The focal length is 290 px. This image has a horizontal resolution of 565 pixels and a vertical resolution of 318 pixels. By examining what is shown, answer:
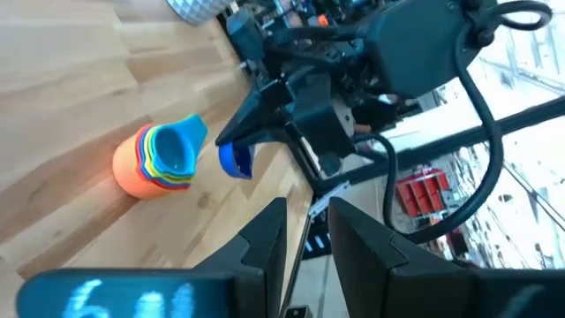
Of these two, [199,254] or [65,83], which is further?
[199,254]

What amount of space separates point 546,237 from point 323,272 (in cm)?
357.8

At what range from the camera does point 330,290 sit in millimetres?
2736

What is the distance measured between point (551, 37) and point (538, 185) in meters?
2.027

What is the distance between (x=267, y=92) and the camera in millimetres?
254

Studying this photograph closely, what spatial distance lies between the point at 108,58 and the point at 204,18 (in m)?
0.272

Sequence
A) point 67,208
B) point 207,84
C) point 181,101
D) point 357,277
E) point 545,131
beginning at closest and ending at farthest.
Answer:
point 357,277, point 67,208, point 181,101, point 207,84, point 545,131

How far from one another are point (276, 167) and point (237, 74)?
248mm

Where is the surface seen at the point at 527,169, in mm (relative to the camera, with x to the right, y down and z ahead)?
(3631, 118, 4225)

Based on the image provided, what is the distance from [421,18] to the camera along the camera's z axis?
17.6 cm

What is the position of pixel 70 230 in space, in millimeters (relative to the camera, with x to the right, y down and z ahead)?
(-208, 68, 275)

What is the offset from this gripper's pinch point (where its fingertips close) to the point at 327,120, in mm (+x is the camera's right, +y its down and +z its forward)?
(23, -50, 105)

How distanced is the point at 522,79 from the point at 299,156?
15.537 feet

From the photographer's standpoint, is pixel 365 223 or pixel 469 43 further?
pixel 469 43

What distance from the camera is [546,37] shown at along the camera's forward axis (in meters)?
3.705

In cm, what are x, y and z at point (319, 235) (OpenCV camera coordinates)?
(11.2, 23.9, 92.3)

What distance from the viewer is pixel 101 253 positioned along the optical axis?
292 mm

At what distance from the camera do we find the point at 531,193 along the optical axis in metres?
4.167

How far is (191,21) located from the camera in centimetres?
58.9

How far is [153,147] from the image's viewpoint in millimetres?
312

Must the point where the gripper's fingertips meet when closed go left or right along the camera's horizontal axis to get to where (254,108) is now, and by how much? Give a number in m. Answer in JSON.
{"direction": "left", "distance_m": 0.038}

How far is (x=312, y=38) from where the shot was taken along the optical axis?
23.8 cm

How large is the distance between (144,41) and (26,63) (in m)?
0.192

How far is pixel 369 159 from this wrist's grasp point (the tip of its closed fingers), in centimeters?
74.8

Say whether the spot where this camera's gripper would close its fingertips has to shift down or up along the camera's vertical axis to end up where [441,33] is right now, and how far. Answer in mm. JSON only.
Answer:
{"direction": "up", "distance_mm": 100}

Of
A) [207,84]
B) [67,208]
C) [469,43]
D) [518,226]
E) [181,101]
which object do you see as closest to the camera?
[469,43]

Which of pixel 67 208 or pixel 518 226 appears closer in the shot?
pixel 67 208
